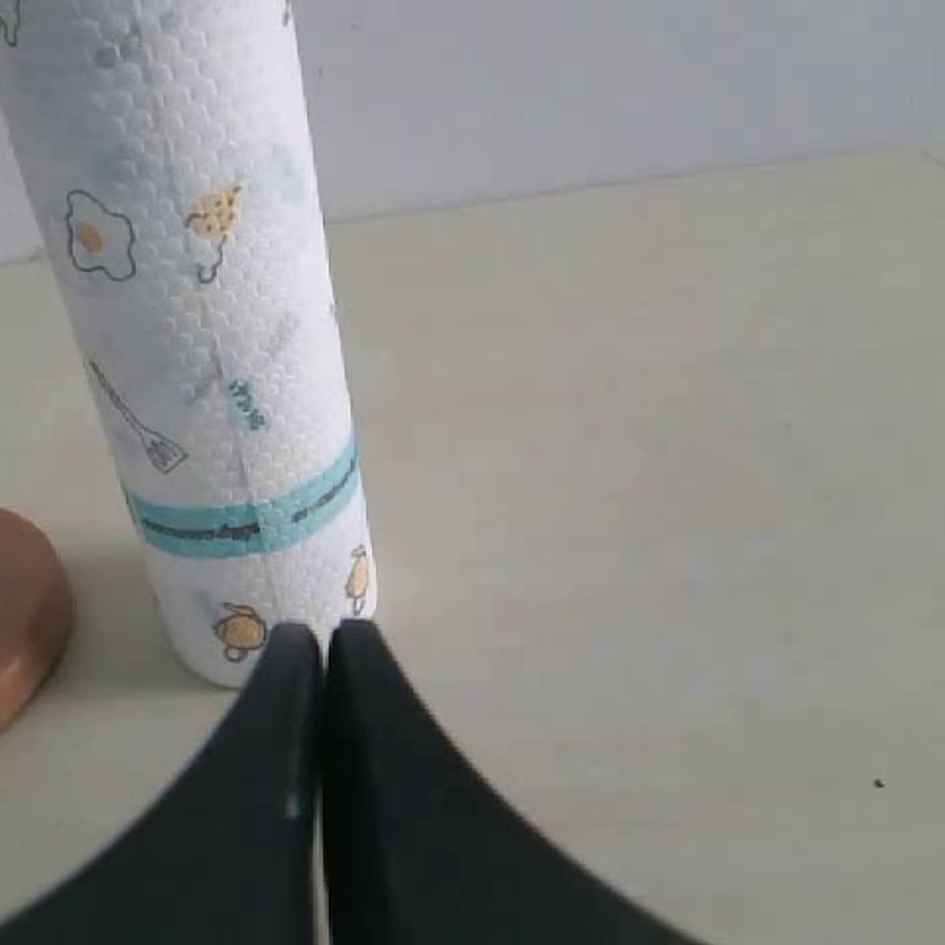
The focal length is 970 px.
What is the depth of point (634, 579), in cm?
36.4
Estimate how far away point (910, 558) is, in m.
0.35
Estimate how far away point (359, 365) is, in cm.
52.3
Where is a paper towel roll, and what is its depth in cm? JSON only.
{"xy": [158, 119], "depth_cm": 23.6}
